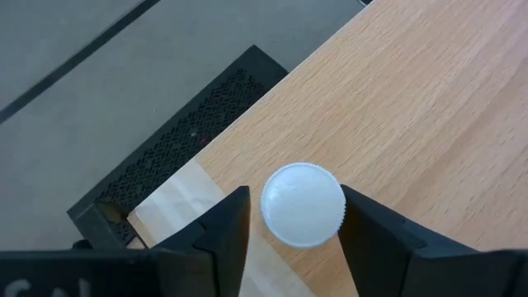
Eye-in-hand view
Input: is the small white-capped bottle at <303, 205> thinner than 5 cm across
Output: Yes.
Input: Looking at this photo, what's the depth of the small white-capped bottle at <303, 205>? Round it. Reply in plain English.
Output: The camera sees the small white-capped bottle at <303, 205> at a depth of 8 cm.
